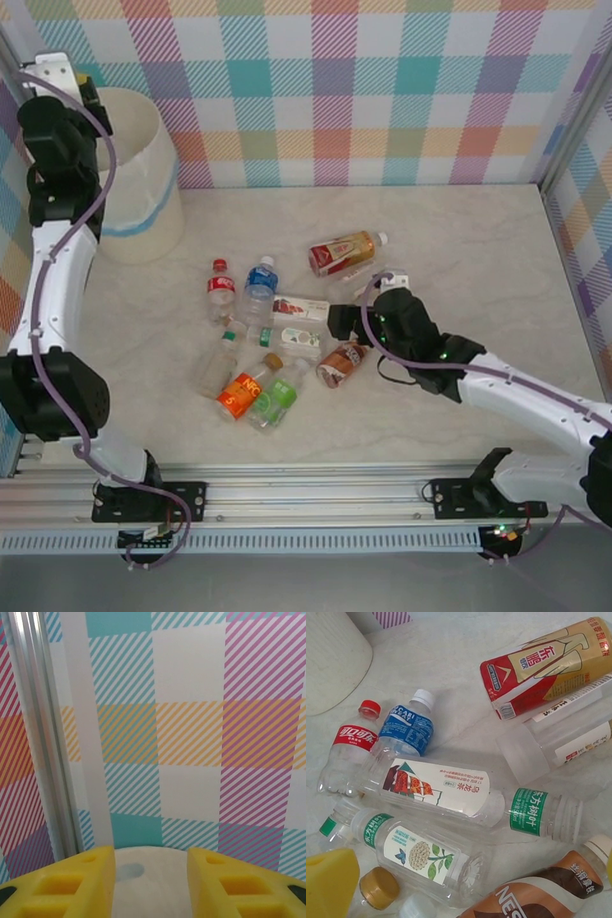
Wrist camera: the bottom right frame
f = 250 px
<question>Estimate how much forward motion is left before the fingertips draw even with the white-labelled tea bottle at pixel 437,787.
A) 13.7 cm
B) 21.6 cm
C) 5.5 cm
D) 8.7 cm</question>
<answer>A)</answer>
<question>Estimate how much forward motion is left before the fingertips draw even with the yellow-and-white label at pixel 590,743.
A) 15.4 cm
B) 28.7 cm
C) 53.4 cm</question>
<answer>A)</answer>
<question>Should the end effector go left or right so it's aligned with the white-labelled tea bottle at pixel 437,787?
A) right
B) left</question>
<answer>B)</answer>
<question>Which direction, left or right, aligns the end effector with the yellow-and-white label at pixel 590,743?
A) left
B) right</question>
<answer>B)</answer>
